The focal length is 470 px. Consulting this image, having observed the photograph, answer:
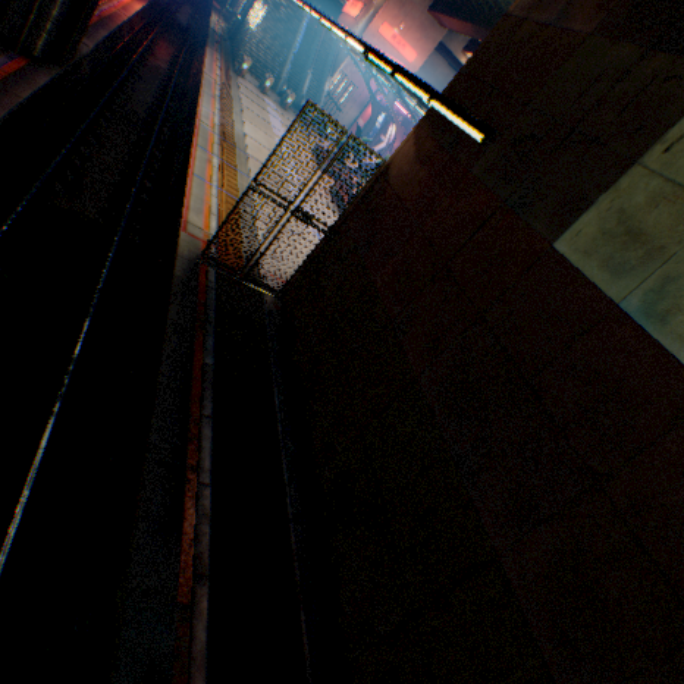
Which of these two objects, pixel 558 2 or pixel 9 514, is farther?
pixel 558 2

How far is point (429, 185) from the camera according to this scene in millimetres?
9790

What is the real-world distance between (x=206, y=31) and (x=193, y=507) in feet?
164

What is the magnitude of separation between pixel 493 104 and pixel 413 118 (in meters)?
19.4

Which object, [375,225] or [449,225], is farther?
[375,225]

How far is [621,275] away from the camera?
5667mm

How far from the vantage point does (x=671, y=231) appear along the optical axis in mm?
5343

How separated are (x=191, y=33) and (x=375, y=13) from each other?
16.7 metres

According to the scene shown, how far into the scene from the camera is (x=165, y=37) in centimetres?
3352

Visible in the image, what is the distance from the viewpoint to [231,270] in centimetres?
1293

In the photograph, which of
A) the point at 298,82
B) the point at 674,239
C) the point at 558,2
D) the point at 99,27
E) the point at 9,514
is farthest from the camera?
the point at 298,82

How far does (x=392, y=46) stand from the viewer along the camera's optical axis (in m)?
42.6

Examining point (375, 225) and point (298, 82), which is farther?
point (298, 82)

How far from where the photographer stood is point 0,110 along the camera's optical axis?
37.0 ft

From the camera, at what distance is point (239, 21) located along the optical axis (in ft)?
143

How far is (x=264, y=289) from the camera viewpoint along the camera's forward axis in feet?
43.9

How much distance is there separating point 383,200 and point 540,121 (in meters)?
4.17

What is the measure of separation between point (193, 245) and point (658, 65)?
10740 mm

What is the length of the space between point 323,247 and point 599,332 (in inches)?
330

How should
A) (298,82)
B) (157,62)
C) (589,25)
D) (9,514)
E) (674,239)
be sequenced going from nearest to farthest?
(674,239)
(9,514)
(589,25)
(157,62)
(298,82)

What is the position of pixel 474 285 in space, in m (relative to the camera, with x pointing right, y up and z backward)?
(2.22, 0.97, -7.65)

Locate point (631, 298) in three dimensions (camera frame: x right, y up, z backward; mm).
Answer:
(3511, 544, -5463)

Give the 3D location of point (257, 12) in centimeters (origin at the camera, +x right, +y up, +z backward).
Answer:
(-717, 2819, -3819)
